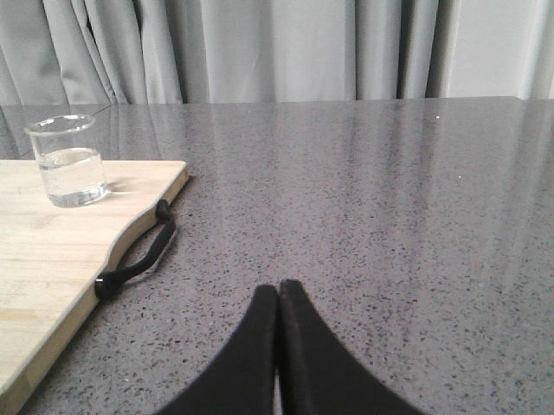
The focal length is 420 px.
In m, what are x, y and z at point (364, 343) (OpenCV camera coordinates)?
(0.043, 0.074, 0.216)

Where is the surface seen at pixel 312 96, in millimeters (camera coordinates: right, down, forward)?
(55, -177, 734)

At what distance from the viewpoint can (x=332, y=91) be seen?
0.72 meters

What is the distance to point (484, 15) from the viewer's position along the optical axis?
0.65 m

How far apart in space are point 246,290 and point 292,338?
17.5cm

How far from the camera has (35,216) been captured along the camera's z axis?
31.5cm

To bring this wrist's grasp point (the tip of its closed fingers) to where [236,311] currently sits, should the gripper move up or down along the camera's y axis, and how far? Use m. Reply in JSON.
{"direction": "down", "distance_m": 0.032}

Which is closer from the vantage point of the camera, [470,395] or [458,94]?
[470,395]

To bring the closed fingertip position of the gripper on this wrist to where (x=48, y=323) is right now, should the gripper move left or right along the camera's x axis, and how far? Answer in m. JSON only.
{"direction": "left", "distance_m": 0.112}

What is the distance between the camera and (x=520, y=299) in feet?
0.80

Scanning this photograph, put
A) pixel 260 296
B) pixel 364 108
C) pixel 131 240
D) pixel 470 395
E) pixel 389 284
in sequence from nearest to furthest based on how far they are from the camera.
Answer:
1. pixel 260 296
2. pixel 470 395
3. pixel 389 284
4. pixel 131 240
5. pixel 364 108

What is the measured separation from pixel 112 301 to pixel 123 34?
585 mm

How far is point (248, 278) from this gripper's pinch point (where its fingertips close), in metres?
0.15

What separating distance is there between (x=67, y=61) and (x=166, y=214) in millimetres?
537

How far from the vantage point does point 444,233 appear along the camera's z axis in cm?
31.4

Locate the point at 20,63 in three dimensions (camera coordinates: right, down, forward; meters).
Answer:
(-0.441, -0.229, 0.724)

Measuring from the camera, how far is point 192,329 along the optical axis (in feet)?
0.74

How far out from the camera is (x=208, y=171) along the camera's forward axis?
0.44 m

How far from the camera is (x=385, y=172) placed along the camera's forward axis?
0.43 meters

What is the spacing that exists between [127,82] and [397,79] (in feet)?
1.52

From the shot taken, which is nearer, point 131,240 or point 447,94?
point 131,240

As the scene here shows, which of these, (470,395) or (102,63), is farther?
(102,63)

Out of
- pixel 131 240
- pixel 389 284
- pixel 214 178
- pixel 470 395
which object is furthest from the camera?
pixel 214 178

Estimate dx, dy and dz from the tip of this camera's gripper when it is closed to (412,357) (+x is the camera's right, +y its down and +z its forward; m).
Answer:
(0.063, 0.045, 0.090)

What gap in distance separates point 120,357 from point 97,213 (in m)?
0.14

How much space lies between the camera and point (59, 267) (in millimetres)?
251

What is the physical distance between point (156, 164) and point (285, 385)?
347 mm
